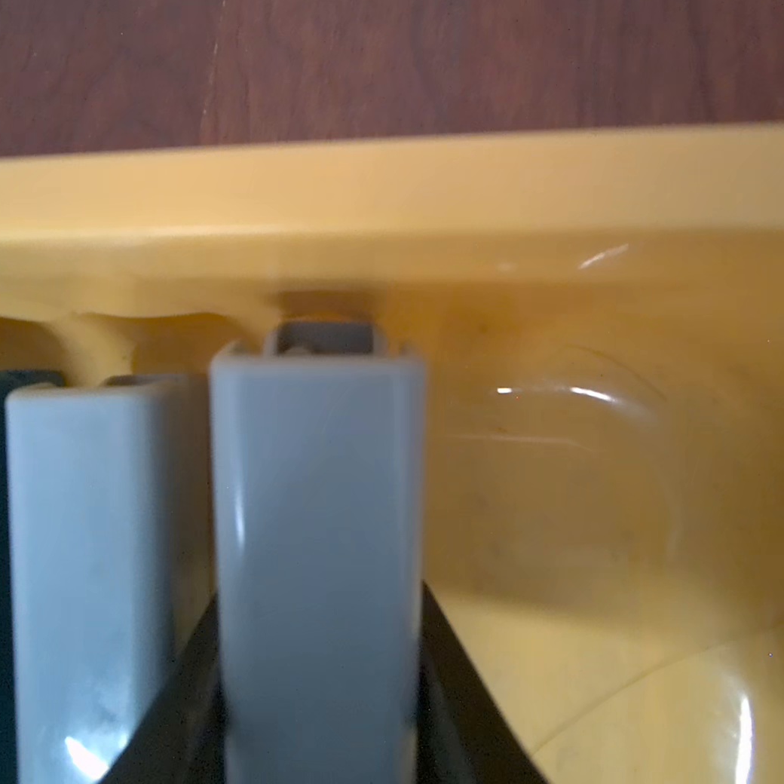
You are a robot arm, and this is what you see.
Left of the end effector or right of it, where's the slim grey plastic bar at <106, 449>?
left
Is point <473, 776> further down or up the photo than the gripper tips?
down
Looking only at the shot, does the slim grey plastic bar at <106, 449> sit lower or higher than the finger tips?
higher
